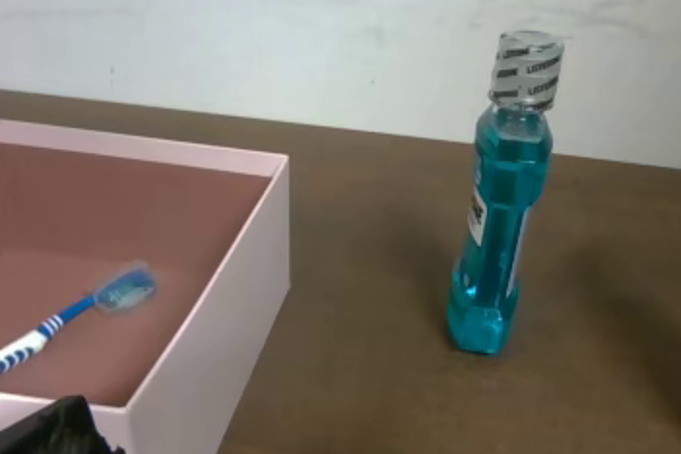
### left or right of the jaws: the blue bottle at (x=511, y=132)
right

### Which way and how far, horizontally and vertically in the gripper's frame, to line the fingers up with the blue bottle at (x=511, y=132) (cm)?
5.1 cm to the right; 2.4 cm down

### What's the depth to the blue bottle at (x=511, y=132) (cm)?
~29.9 cm

